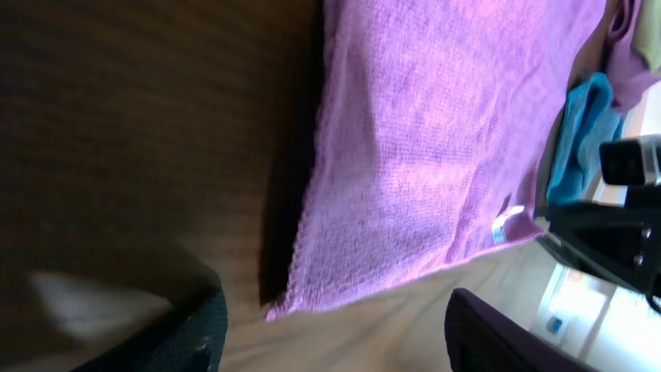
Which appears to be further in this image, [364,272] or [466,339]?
[364,272]

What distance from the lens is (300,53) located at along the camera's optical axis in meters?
0.09

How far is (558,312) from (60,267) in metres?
3.48

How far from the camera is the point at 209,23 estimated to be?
70mm

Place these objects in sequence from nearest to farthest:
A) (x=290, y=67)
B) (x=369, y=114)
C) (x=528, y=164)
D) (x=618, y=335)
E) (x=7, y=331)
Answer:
(x=7, y=331) → (x=290, y=67) → (x=369, y=114) → (x=528, y=164) → (x=618, y=335)

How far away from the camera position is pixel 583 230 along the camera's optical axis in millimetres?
260

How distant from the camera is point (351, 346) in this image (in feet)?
0.55

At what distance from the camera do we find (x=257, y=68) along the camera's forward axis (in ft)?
0.27

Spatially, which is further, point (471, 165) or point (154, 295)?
point (471, 165)

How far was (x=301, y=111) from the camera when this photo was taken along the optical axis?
0.10 meters

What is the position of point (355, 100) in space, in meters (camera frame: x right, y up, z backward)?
(0.007, 0.026, -0.101)

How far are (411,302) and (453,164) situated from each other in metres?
0.09

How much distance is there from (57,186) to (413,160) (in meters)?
0.12

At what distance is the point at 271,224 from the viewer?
0.332 ft

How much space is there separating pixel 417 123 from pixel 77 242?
0.375 ft

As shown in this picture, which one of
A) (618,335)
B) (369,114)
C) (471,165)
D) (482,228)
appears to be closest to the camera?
(369,114)

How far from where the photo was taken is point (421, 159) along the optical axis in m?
0.14

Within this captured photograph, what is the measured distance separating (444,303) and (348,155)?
0.20 meters

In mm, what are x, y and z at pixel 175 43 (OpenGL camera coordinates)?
(-32, 29, -67)

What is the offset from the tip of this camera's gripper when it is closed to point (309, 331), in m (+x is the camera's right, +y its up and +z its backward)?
(-0.009, -0.024, -0.040)

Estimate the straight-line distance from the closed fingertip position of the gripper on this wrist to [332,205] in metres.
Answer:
0.03

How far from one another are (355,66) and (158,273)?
7.6 centimetres

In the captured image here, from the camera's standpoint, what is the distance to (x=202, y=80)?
73mm

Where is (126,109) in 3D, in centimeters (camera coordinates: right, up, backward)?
(-4.0, 1.5, -6.4)

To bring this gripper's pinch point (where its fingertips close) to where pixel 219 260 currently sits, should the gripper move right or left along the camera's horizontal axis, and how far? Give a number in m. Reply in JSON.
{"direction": "left", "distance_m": 0.030}

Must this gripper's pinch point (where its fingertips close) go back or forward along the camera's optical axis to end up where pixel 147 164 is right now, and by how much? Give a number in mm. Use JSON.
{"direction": "back", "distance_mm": 25}

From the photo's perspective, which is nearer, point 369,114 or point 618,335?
point 369,114
